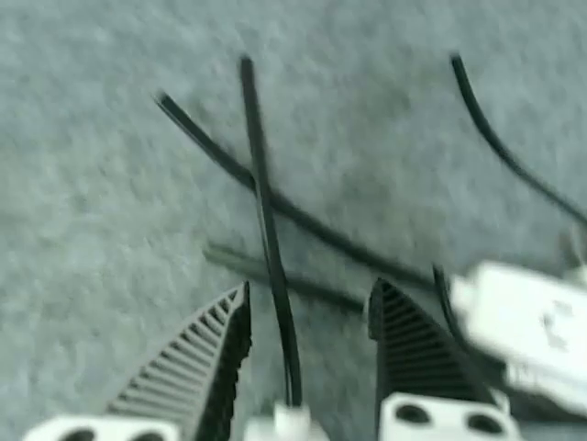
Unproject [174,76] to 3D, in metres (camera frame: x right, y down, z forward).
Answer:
(-0.047, -0.057, 0.165)

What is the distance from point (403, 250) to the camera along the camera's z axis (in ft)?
0.567

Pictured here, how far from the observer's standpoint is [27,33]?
158 millimetres

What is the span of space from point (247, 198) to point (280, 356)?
2.45 inches

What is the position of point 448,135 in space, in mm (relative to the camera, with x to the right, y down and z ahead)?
(69, -37, 184)

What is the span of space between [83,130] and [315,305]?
11.1cm

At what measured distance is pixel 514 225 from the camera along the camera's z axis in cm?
18.3

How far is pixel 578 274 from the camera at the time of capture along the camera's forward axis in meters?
0.174

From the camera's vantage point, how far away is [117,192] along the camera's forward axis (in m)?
0.156

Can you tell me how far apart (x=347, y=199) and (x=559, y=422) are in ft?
0.422

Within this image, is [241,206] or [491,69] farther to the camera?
[491,69]

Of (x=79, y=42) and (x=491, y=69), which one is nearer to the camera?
(x=79, y=42)

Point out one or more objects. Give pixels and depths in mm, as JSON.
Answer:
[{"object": "blurred socket", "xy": [527, 325], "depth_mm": 152}]

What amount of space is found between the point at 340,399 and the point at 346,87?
0.127 metres

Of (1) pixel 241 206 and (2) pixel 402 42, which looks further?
(2) pixel 402 42

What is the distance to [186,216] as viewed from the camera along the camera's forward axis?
0.159 m

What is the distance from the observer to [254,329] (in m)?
0.158

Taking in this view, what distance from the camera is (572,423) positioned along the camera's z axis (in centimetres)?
17.4
